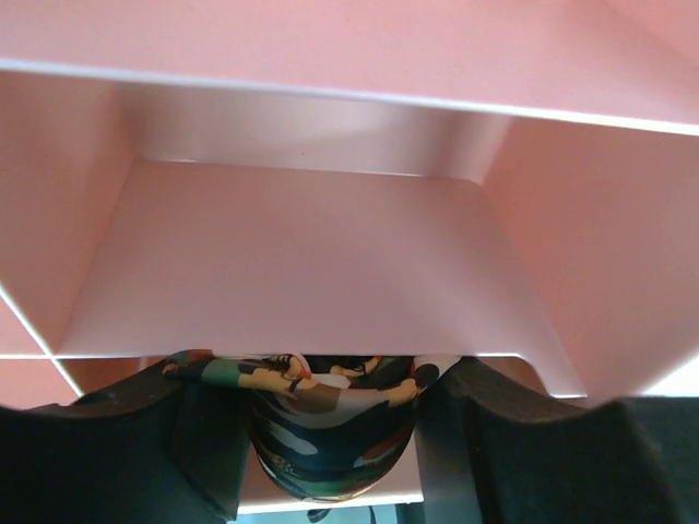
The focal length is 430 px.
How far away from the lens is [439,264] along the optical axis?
4.60 inches

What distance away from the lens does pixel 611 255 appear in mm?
89

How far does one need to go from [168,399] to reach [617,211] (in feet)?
0.306

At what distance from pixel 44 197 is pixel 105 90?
4.1 centimetres

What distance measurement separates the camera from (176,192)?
0.121 metres

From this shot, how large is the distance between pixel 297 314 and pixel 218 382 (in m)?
0.023

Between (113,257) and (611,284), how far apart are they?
0.113 meters

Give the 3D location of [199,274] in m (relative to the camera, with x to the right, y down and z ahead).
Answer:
(-0.037, 0.002, 0.103)

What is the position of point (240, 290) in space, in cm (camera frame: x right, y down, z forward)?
(-2.6, 0.6, 10.1)

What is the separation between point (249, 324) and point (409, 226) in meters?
0.056

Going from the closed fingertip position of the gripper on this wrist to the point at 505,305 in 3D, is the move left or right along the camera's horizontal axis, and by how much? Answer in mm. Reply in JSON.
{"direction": "right", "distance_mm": 46}

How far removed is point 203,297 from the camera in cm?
9.9

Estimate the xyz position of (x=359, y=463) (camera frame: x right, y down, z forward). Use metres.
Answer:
(0.002, 0.041, 0.088)

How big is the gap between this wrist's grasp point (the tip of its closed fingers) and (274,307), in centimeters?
5.3

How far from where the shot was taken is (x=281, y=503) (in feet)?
0.398

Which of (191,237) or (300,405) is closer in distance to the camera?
(300,405)

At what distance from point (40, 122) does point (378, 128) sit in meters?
0.083

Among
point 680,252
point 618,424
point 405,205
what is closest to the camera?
point 618,424

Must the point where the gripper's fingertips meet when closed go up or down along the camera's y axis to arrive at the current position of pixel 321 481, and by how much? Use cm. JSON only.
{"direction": "down", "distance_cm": 2.8}

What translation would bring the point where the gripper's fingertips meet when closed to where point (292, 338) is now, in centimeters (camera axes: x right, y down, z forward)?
(-0.7, -0.3, -5.7)

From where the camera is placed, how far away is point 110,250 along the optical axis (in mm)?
103

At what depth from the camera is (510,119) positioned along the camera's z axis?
126 mm

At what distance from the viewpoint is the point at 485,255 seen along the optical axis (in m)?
0.122

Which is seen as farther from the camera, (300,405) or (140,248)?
(140,248)

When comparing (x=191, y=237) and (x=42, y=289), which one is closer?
(x=42, y=289)

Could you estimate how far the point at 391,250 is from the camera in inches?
4.64

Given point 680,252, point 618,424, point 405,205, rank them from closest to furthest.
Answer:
point 618,424
point 680,252
point 405,205
